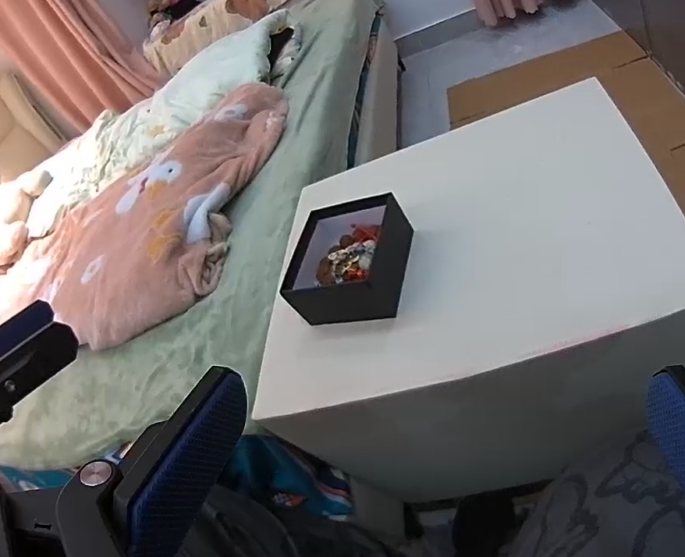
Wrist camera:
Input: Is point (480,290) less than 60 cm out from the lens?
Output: yes
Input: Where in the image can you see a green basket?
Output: This photo doesn't show any green basket.
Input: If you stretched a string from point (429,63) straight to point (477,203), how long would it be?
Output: approx 152.7 cm
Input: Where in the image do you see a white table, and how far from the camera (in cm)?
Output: (530,235), 42.1 cm
